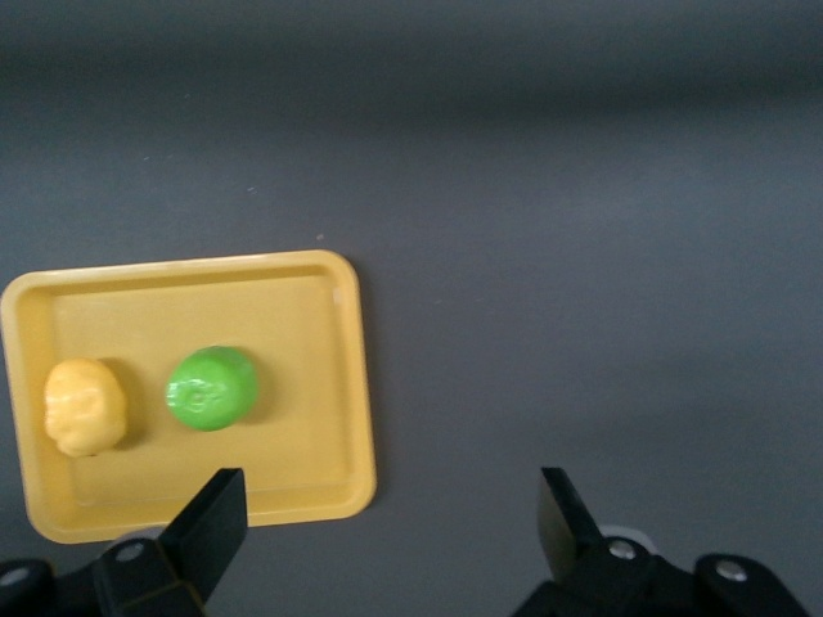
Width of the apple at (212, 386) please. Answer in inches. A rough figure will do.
For the apple at (212, 386), the width is 3in.
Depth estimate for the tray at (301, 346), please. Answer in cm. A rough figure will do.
The tray at (301, 346) is at a depth of 50cm.
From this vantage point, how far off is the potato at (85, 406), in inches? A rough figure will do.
Measured from the camera, the potato at (85, 406) is 17in away.
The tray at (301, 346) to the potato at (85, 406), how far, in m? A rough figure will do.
The estimated distance from the potato at (85, 406) to the tray at (301, 346) is 0.20m.
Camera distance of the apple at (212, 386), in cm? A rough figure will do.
The estimated depth of the apple at (212, 386) from the camera is 43cm.
